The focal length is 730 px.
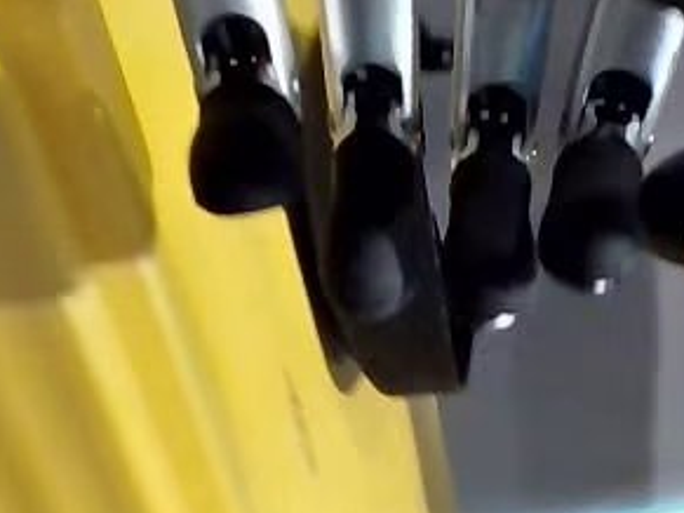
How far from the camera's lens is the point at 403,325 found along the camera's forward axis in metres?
0.12

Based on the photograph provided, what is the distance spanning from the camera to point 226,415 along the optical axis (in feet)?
0.40

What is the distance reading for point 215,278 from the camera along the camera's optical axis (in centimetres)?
13.0

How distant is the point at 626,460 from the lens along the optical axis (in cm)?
77.7

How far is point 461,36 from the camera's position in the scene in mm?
111

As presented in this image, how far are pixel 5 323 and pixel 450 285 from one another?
0.06m

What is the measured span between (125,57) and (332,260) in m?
0.04

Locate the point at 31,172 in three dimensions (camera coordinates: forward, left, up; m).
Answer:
(0.098, 0.036, 0.009)

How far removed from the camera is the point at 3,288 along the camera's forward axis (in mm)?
100

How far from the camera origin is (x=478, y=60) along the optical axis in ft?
0.35

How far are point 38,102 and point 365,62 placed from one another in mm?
42

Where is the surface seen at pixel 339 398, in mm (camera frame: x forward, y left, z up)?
(217, 1, -42)

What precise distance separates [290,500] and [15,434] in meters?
0.06

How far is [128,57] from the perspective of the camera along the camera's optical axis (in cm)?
11.7

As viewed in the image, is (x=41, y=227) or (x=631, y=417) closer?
(x=41, y=227)

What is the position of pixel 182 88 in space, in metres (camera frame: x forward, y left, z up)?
(0.138, 0.026, 0.028)

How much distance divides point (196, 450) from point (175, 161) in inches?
1.83

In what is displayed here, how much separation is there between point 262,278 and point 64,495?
67 millimetres

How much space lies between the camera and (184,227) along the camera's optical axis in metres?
0.12
